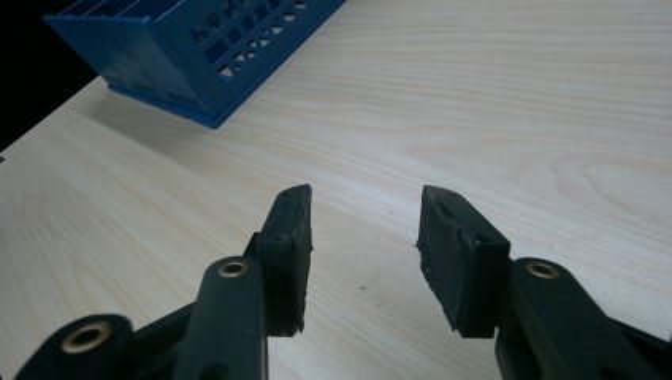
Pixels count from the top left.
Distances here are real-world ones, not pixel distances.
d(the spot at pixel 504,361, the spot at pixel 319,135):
195 mm
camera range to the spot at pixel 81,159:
341 mm
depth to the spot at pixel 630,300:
127 mm
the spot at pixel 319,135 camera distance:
243 mm
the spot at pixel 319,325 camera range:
160 mm
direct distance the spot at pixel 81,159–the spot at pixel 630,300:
427 mm
